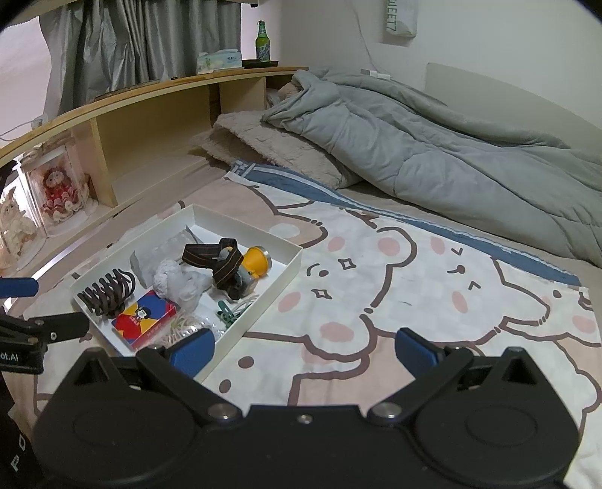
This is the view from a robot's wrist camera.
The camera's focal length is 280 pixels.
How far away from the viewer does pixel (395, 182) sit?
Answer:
That's 70.0 centimetres.
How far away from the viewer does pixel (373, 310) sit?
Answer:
That's 42.6 centimetres.
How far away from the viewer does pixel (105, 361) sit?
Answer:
That's 6.4 centimetres.
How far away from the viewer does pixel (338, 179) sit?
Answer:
That's 76.5 centimetres.
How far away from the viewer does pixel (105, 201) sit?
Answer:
That's 61.1 centimetres.
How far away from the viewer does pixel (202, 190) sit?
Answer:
That's 64.2 centimetres.
